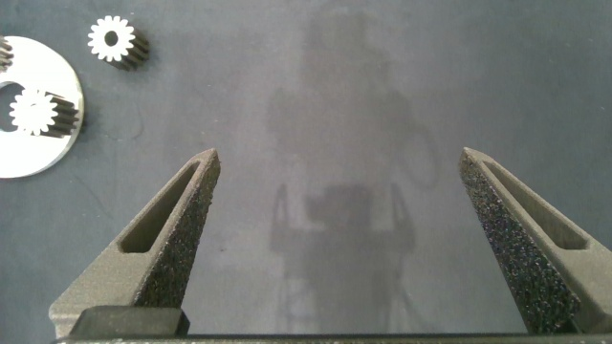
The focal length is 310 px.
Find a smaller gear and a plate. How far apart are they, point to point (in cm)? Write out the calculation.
Smaller gear: pixel (114, 40), depth ≈ 28.6 cm
Plate: pixel (39, 157), depth ≈ 29.7 cm
Gap in the image plane ≈ 13.4 cm
Depth gap = 29.7 - 28.6 = 1.1 cm
Straight-line distance = √(gap in the image plane² + depth gap²) = √(13.4² + 1.1²) = 13.4 cm
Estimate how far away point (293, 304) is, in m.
0.287
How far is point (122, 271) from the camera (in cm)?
7.2
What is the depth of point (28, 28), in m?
0.312
